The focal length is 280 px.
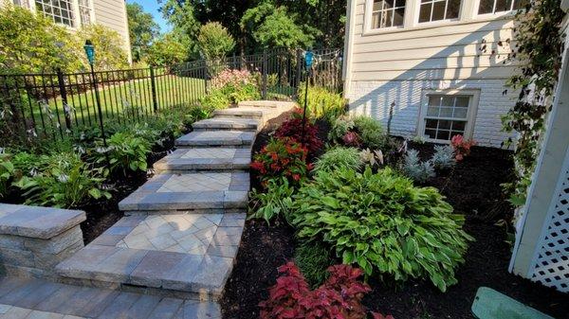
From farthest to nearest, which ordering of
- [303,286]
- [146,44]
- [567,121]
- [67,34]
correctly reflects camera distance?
1. [146,44]
2. [67,34]
3. [567,121]
4. [303,286]

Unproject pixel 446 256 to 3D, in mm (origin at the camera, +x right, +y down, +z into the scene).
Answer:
(1270, 767, 2188)

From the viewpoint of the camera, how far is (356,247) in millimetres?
2186

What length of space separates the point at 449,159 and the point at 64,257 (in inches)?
189

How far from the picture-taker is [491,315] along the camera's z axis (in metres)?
1.98

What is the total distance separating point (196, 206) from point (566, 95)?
11.0ft

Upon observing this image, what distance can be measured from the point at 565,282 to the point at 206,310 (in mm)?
2794

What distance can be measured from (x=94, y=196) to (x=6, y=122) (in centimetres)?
188

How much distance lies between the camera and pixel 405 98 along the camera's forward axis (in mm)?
5949

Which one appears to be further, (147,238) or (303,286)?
(147,238)

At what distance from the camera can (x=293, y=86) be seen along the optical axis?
7.83m

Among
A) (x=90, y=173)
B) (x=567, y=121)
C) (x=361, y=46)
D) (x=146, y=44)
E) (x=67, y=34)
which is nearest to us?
(x=567, y=121)

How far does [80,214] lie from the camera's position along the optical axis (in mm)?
2342

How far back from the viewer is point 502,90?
4.94 meters

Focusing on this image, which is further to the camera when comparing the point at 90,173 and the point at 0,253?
the point at 90,173

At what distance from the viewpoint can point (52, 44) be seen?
6.89 meters

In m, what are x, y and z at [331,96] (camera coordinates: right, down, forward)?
(1.07, -1.45, 6.36)

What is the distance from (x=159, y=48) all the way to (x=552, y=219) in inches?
618

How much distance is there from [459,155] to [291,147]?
112 inches

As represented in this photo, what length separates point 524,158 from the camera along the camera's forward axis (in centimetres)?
277

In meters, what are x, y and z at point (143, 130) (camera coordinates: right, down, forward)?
(-2.22, -0.46, 4.38)

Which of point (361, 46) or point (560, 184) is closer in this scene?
point (560, 184)

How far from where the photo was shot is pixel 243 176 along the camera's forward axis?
3723mm
